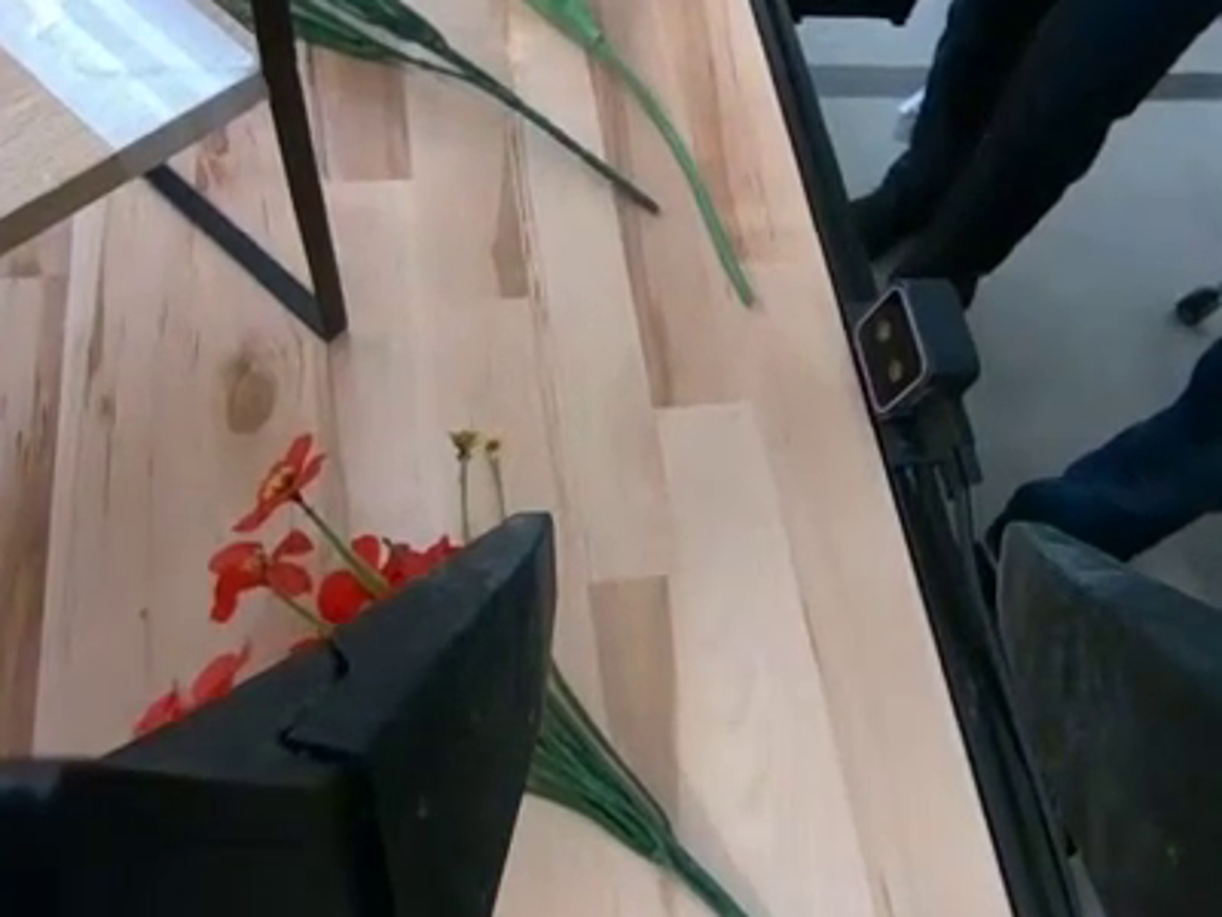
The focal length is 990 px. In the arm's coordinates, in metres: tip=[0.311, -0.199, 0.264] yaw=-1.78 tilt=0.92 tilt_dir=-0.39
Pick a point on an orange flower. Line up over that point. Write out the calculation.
Orange flower: at (291, 472)
Where the gripper would land: (557, 860)
Error right in the picture ≈ -0.099 m
Error up in the picture ≈ 0.104 m
Picture right, in the arm's axes = (cos(yaw), sin(yaw)) = (cos(-1.78), sin(-1.78)) = (-0.208, -0.978)
Picture up, in the arm's axes = (-sin(yaw), cos(yaw)) = (0.978, -0.208)
Move = error right · picture right + error up · picture up = -0.099 · (-0.208, -0.978) + 0.104 · (0.978, -0.208) = (0.122, 0.075) m
New position = tip + move = (0.311, -0.199) + (0.122, 0.075) = (0.433, -0.124) m
Length of the move = √(0.122² + 0.075²) = 0.143 m
Lined up before moving (within 0.02 m)? 0.143 ≥ 0.02, so no
